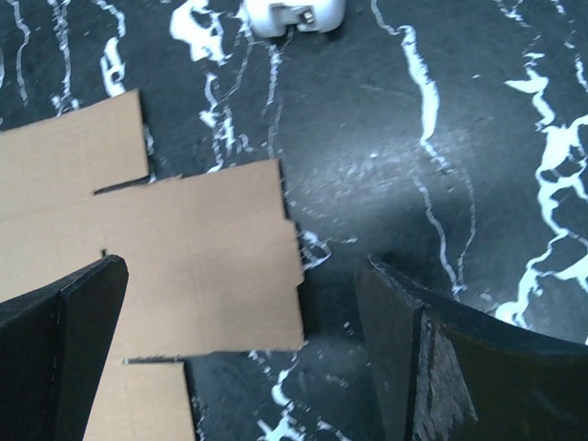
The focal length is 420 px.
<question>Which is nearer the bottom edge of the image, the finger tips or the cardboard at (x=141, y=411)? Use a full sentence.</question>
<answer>The cardboard at (x=141, y=411) is closer to the bottom edge than the finger tips.</answer>
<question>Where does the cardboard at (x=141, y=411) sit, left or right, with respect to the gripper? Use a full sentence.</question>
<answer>To grasp the cardboard at (x=141, y=411), the jaws have to slide left.</answer>
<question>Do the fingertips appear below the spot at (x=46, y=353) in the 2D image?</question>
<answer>No.</answer>
